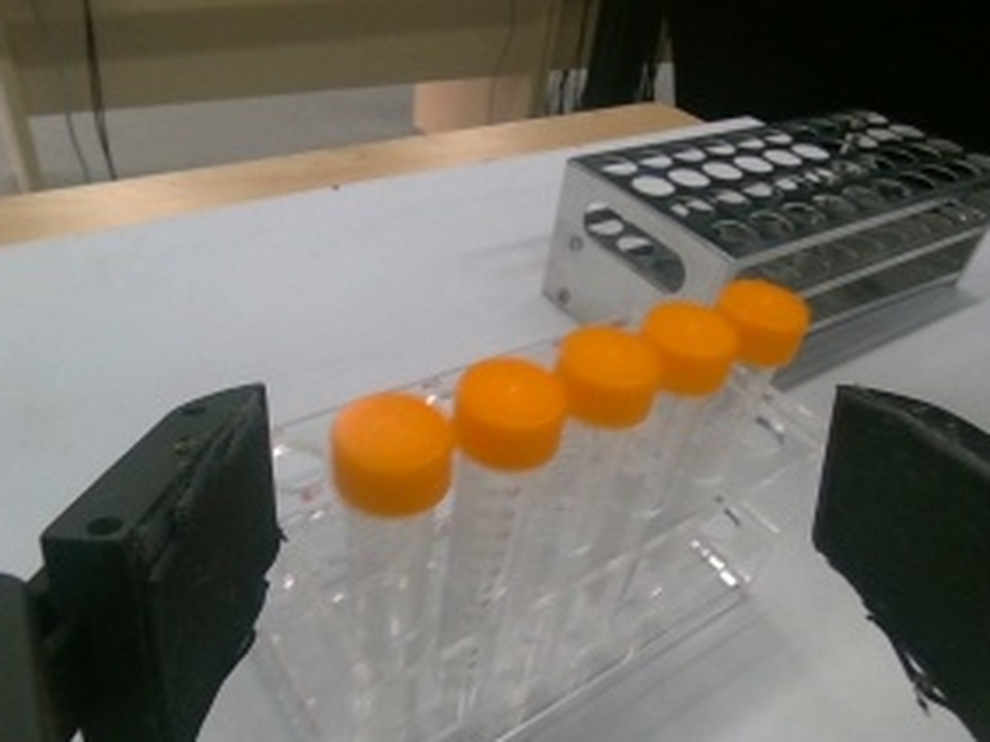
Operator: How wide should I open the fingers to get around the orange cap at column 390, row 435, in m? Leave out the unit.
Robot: 0.019
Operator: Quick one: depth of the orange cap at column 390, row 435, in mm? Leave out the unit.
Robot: 126
